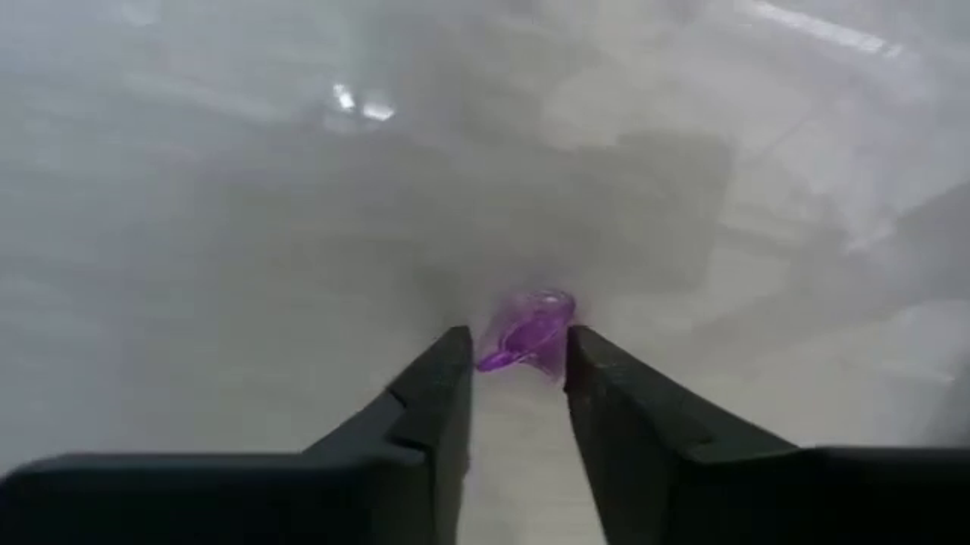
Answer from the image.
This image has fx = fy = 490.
[INFO] the purple trinket at [528, 333] z distance from camera: 9.9 centimetres
[INFO] lateral and vertical TCP move to the purple trinket at [528, 333]: left 0.1 centimetres; up 0.9 centimetres
